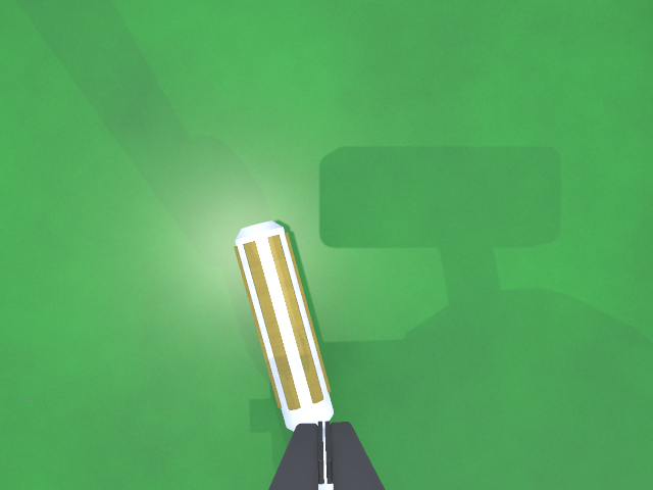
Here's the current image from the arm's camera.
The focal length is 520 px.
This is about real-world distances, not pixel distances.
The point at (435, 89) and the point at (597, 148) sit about 6.0cm from each other.
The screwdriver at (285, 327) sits 16.5cm from the camera.
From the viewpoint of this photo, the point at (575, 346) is 18.4cm away.
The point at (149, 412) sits 18.3cm from the camera.
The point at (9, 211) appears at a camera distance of 18.0cm.
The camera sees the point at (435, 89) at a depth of 18.1cm.
